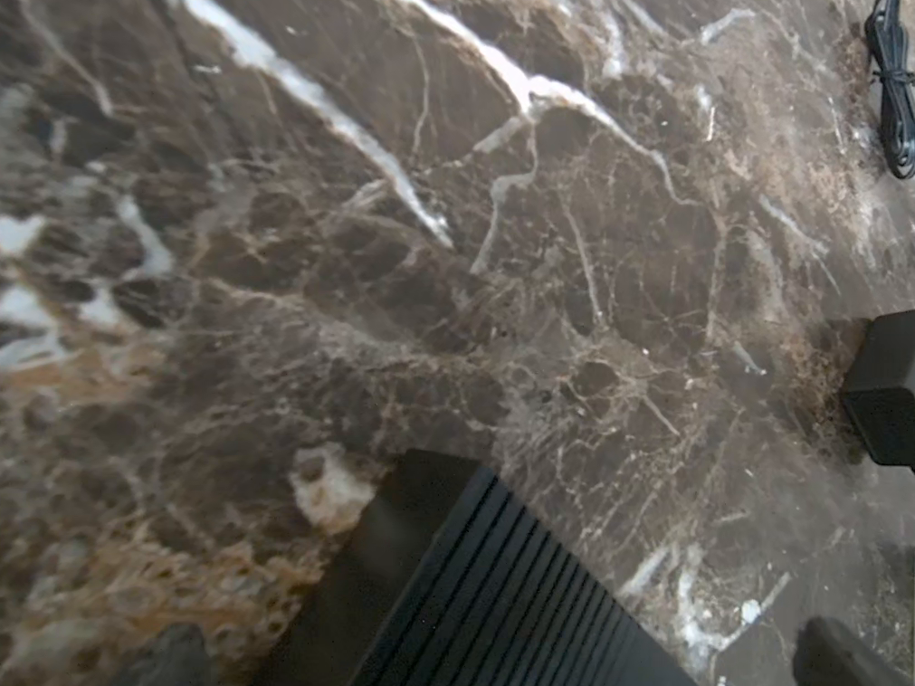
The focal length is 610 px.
Q: When the black adapter @ <904, 385> is dragged toward the photo's centre, which side of it leads, left or right?
A: left
Q: If this photo were rotated 180 degrees, which side would the black adapter @ <904, 385> be on, left or right?
A: left
